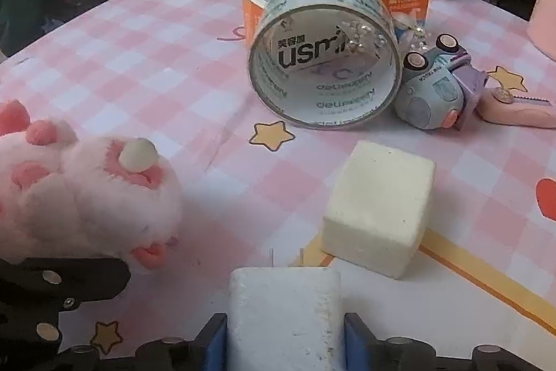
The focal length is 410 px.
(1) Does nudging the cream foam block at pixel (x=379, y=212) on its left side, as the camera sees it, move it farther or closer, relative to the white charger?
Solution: farther
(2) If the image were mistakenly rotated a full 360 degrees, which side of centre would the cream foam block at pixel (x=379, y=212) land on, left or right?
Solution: right
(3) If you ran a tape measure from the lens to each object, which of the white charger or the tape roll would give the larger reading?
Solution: the tape roll
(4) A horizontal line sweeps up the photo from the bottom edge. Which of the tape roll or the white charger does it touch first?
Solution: the white charger
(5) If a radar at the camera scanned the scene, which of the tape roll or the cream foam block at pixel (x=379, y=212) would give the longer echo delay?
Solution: the tape roll
